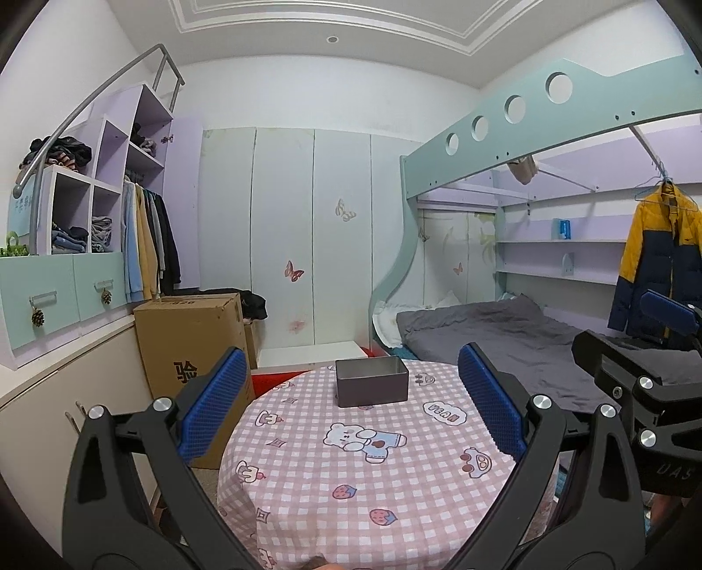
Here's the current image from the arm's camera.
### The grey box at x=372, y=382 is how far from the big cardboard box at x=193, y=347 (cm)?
76.8

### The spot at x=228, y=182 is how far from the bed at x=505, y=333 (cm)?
188.0

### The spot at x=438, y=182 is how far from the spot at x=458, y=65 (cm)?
138.5

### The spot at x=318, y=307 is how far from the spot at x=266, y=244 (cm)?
51.7

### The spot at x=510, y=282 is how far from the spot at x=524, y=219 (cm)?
55.2

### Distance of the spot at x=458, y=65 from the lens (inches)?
66.9

